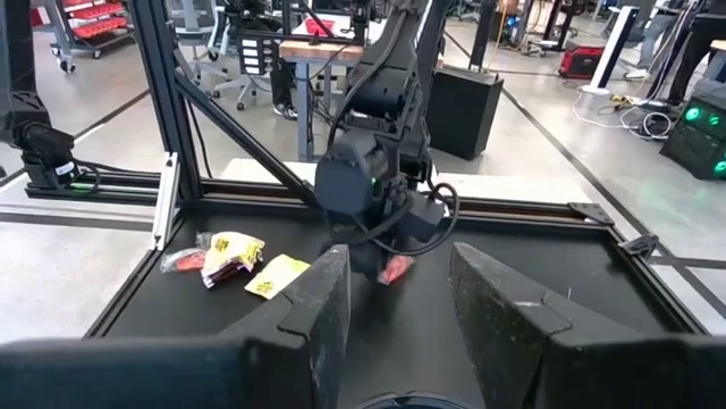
**What lateral and vertical jog brings the TCP onto the line toward the yellow candy packet seen at <284, 268>? Use centimetres.**
left: 12.1 centimetres, down: 21.5 centimetres

**How far ahead of the fingertips is the yellow candy packet seen at <284, 268>, measured along the gripper's pointing direction? Use centimetres.**
36.0 centimetres

